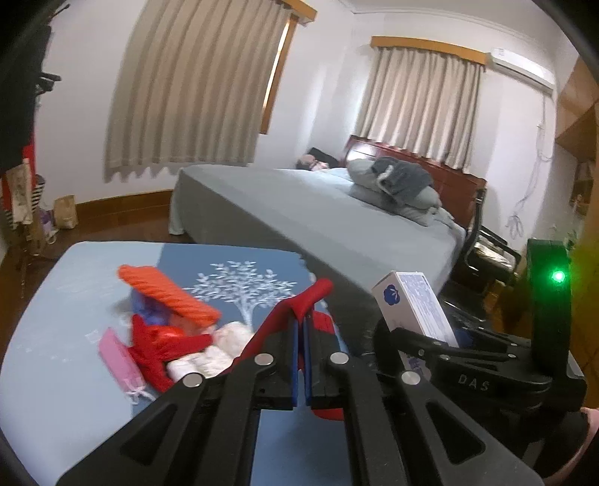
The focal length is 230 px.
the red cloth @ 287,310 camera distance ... 4.3 inches
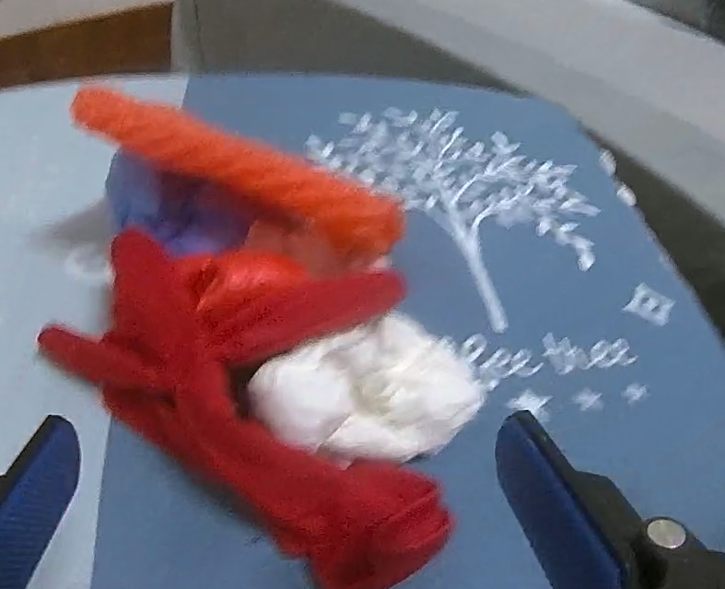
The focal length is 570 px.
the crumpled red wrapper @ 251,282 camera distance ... 7.5 inches
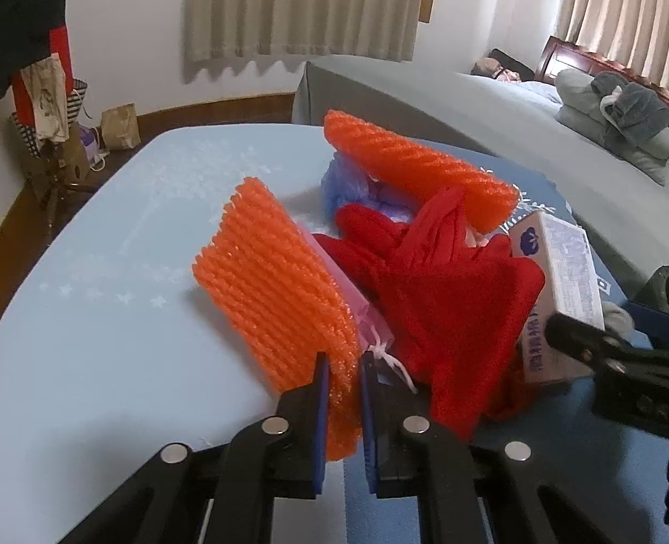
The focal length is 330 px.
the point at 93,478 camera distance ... 4.2 inches
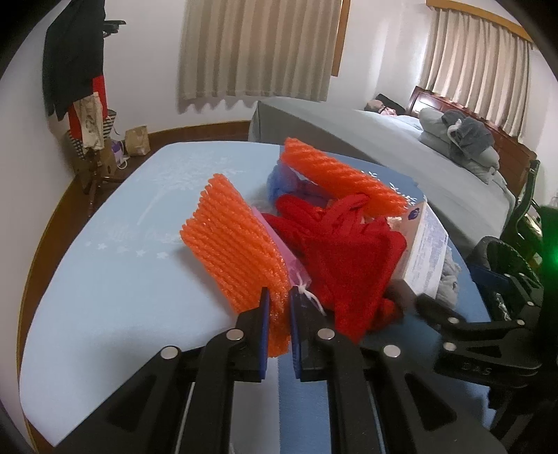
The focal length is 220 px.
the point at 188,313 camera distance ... 6.2 inches
